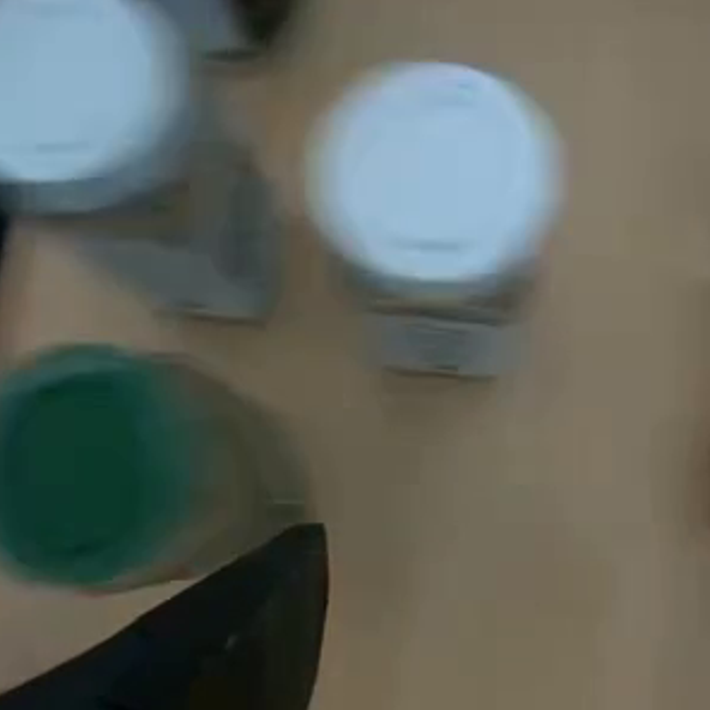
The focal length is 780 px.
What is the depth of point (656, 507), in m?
0.39
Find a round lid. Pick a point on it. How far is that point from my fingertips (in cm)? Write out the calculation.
Where the fingertips would meet: at (535, 560), depth ≈ 11.0 cm
Round lid: at (435, 164), depth ≈ 14.4 cm
Ahead = object depth - fingertip depth = 14.4 - 11.0 = 3.4 cm
Right of the fingertips ≈ -1.5 cm
Down from the fingertips ≈ -6.7 cm
Straight-line distance = √(ahead² + right² + down²) = √(3.4² + (-1.5)² + (-6.7)²) = 7.7 cm
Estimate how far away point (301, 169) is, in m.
0.26
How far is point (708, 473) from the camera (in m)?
0.39
